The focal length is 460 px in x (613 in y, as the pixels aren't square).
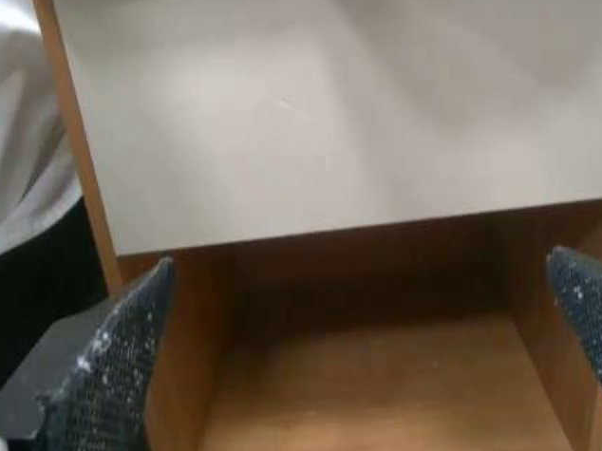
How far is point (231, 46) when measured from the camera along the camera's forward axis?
11.60 inches

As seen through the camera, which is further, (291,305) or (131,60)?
(291,305)

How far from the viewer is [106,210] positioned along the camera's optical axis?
1.117 ft

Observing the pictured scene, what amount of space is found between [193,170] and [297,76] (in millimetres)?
88

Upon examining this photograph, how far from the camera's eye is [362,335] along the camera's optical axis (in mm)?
596

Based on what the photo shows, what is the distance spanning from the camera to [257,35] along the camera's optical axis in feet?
0.956

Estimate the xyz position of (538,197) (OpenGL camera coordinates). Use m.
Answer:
(0.168, 0.015, -0.316)

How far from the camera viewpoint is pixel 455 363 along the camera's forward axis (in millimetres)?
538

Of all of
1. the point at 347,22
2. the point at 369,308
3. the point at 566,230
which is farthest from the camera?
the point at 369,308

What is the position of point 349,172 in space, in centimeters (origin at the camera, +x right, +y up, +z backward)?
(3.4, 2.7, -31.8)

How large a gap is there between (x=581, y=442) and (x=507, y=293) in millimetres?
188

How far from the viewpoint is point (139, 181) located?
1.085ft

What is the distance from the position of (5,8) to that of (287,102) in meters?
0.222

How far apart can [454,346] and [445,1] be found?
0.367 meters

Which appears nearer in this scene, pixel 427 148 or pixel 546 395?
pixel 427 148

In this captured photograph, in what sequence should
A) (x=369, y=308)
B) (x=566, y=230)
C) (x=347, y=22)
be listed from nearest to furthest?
(x=347, y=22), (x=566, y=230), (x=369, y=308)

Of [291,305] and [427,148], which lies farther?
[291,305]

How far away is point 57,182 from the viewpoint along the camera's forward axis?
1.289ft

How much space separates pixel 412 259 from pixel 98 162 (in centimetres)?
46.3

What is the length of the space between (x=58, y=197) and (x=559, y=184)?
0.388 metres

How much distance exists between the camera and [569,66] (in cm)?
28.6

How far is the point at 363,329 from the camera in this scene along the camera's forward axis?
23.70 inches

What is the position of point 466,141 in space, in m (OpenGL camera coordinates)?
(0.112, 0.042, -0.306)
